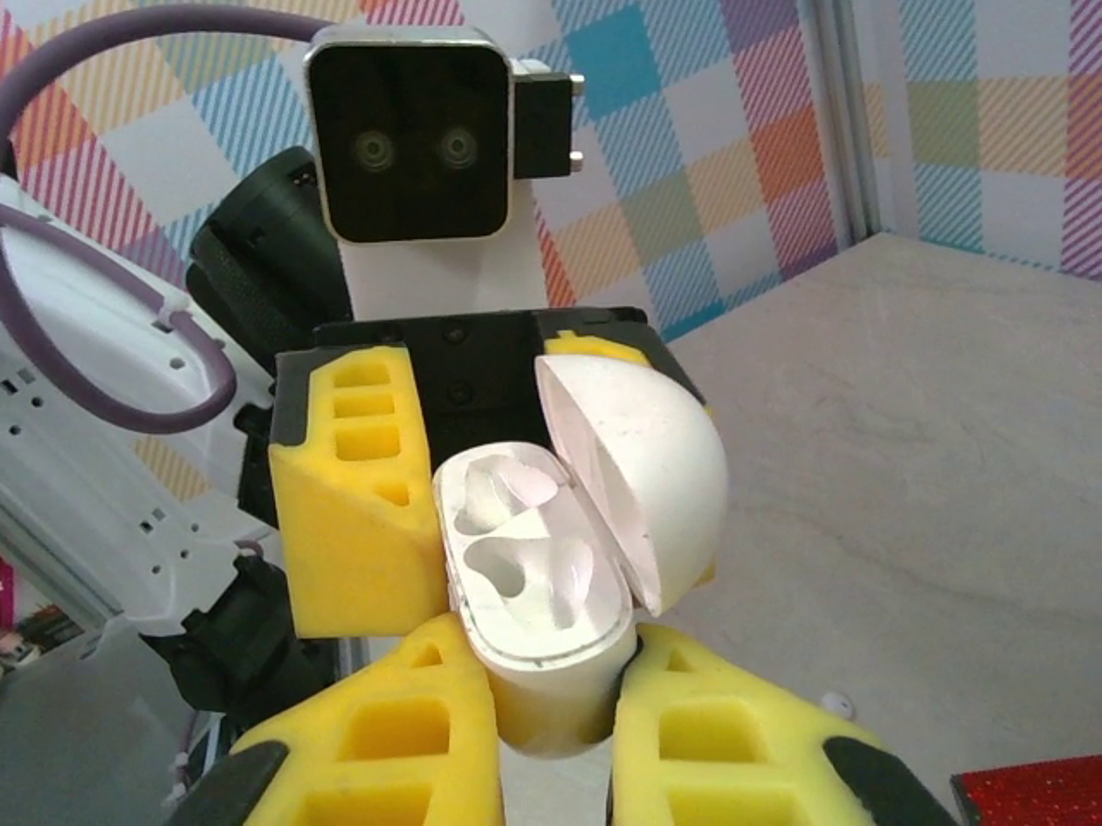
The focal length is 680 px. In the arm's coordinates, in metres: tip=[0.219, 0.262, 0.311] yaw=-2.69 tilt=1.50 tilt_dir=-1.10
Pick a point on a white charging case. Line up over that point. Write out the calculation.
White charging case: pixel (579, 534)
Where the gripper would land: (553, 670)
Offset right in the picture ≈ 0.010 m
Offset up in the picture ≈ 0.004 m
Picture right, in the arm's axes = (cos(yaw), sin(yaw)) = (cos(-2.69), sin(-2.69)) = (-0.900, -0.436)
Picture up, in the arm's axes = (-sin(yaw), cos(yaw)) = (0.436, -0.900)
Move = offset right × picture right + offset up × picture up = 0.010 × (-0.900, -0.436) + 0.004 × (0.436, -0.900) = (-0.007, -0.008) m
Goal = tip + move = (0.219, 0.262) + (-0.007, -0.008) = (0.212, 0.254) m
Distance to move = √((-0.007)² + (-0.008)²) = 0.011 m
Lined up before the move (within 0.02 m)? 0.011 < 0.02, so yes
